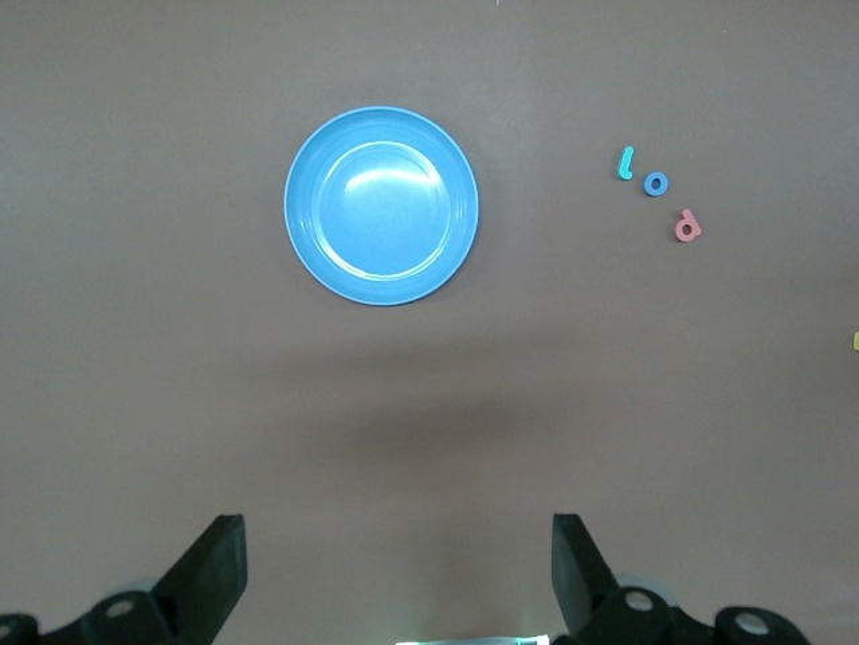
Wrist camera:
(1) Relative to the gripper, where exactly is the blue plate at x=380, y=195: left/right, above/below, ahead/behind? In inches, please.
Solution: left 1.8, up 6.6, forward 15.6
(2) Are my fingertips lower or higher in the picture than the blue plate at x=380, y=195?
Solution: lower
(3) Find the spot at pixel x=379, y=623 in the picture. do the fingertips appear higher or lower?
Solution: higher
